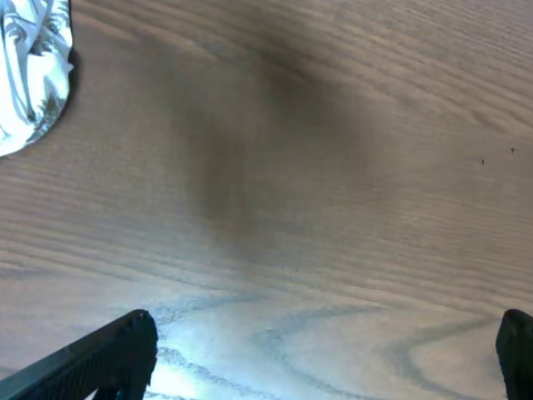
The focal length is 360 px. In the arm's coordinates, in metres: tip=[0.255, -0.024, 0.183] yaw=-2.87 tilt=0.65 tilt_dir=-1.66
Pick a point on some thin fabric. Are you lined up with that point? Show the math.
Thin fabric: pixel (16, 29)
Where the gripper would land if it went straight down: (253, 278)
Error right in the image ≈ -0.152 m
Error up in the image ≈ 0.150 m
Image right, in the arm's axes = (cos(yaw), sin(yaw)) = (cos(-2.87), sin(-2.87)) = (-0.963, -0.268)
Image up, in the arm's axes = (-sin(yaw), cos(yaw)) = (0.268, -0.963)
Move = error right × image right + error up × image up = -0.152 × (-0.963, -0.268) + 0.150 × (0.268, -0.963) = (0.187, -0.104) m
Target = tip + move = (0.255, -0.024) + (0.187, -0.104) = (0.442, -0.128) m
Length of the move = √(0.187² + (-0.104)²) = 0.214 m
Lined up (within 0.02 m)? 0.214 ≥ 0.02, so no
